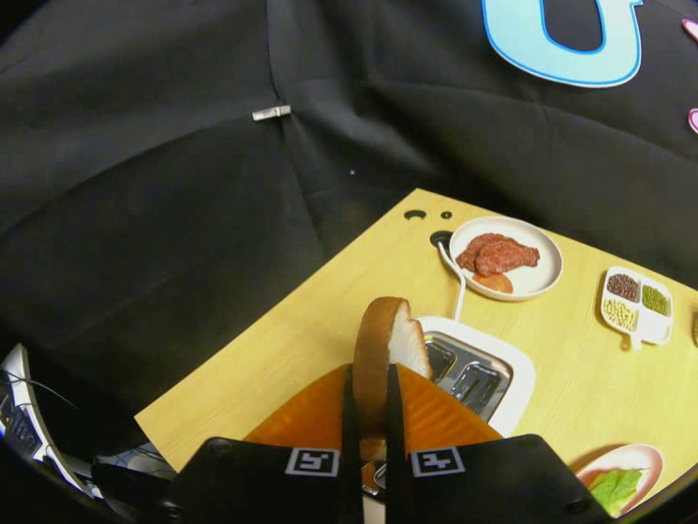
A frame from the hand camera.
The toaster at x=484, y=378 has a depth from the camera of 18.2 centimeters.
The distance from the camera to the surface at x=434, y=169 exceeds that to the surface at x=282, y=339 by 25.0 centimeters.
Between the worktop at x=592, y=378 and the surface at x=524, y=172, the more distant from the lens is the surface at x=524, y=172.
